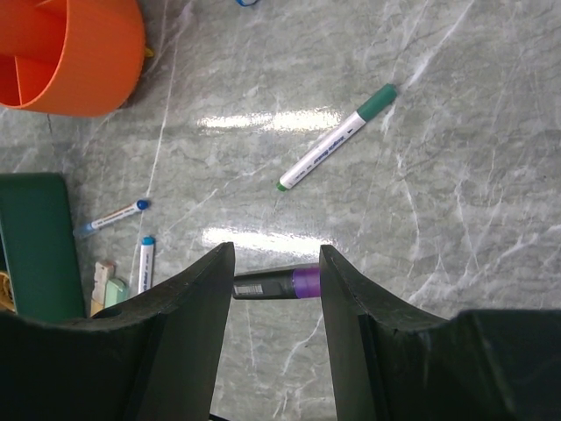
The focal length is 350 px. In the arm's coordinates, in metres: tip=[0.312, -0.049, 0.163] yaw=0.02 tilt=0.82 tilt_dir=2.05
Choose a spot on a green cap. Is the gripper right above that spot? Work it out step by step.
Green cap: pixel (384, 96)
Spot straight below the gripper: (361, 204)
Error right in the picture ≈ 0.018 m
Error up in the picture ≈ 0.084 m
Picture right, in the arm's axes = (cos(yaw), sin(yaw)) = (cos(0.02), sin(0.02)) = (1.000, 0.020)
Picture up, in the arm's axes = (-sin(yaw), cos(yaw)) = (-0.020, 1.000)
Move = error right × picture right + error up × picture up = 0.018 × (1.000, 0.020) + 0.084 × (-0.020, 1.000) = (0.016, 0.084) m
Target = tip + move = (0.312, -0.049) + (0.016, 0.084) = (0.328, 0.035) m
Length of the move = √(0.016² + 0.084²) = 0.086 m
Lined up (within 0.02 m)? 0.086 ≥ 0.02, so no
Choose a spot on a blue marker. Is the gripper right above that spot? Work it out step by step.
Blue marker: pixel (138, 205)
Spot straight below the gripper: (361, 204)
Error right in the picture ≈ -0.243 m
Error up in the picture ≈ -0.016 m
Picture right, in the arm's axes = (cos(yaw), sin(yaw)) = (cos(0.02), sin(0.02)) = (1.000, 0.020)
Picture up, in the arm's axes = (-sin(yaw), cos(yaw)) = (-0.020, 1.000)
Move = error right × picture right + error up × picture up = -0.243 × (1.000, 0.020) + (-0.016) × (-0.020, 1.000) = (-0.243, -0.021) m
Target = tip + move = (0.312, -0.049) + (-0.243, -0.021) = (0.069, -0.070) m
Length of the move = √((-0.243)² + (-0.021)²) = 0.244 m
Lined up (within 0.02 m)? 0.244 ≥ 0.02, so no
